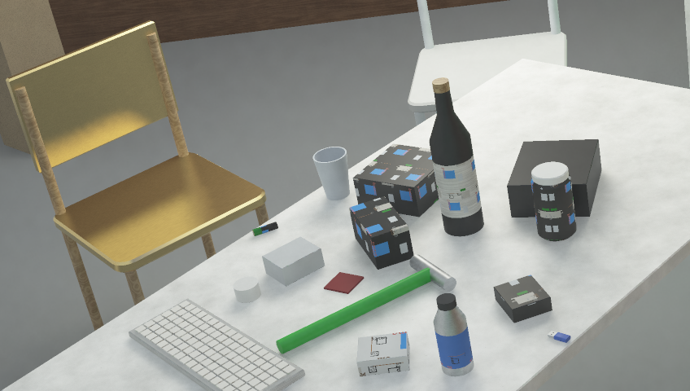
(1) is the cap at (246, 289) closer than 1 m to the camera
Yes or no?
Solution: no
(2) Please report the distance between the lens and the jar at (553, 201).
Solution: The scene depth at the jar at (553, 201) is 2.26 m.
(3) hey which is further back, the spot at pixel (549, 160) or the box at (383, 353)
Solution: Of the spot at pixel (549, 160) and the box at (383, 353), the more remote from the camera is the spot at pixel (549, 160).
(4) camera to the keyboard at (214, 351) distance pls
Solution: In this image, the depth of the keyboard at (214, 351) is roughly 2.17 m.
